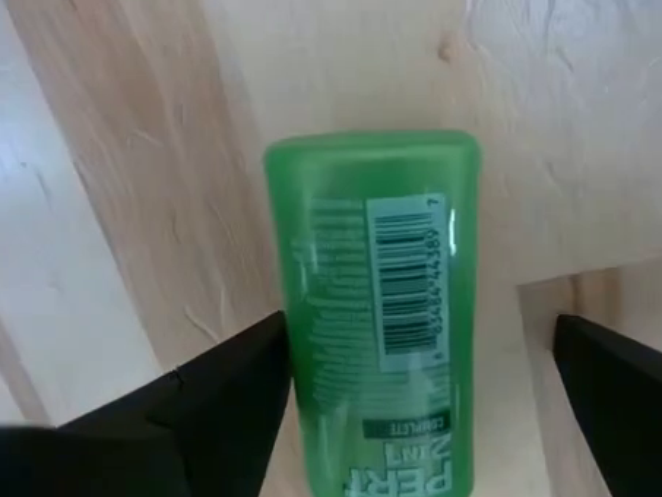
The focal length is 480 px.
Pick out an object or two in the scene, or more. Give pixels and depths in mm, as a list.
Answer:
- green mini bottle (376, 309): 82 mm

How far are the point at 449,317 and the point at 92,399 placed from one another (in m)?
0.104

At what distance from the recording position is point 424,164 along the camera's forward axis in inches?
2.95

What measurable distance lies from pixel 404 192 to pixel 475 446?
0.252 feet

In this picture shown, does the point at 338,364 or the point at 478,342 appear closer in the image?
the point at 338,364

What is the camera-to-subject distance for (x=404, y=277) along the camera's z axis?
8.0cm

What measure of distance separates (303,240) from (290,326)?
0.019 m

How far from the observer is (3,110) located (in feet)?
0.368

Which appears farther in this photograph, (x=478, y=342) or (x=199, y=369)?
(x=478, y=342)

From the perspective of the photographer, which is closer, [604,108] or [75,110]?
[604,108]

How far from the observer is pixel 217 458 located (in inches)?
2.78

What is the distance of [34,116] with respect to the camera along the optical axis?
4.37 inches

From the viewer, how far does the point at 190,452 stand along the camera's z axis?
63 mm

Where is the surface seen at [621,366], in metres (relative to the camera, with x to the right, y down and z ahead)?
(0.050, 0.020, 0.077)

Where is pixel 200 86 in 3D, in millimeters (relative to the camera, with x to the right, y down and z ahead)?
(-26, -33, 102)

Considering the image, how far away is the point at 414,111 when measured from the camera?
0.095 meters

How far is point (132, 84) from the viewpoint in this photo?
0.342ft

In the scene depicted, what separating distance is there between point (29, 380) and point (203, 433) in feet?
0.311
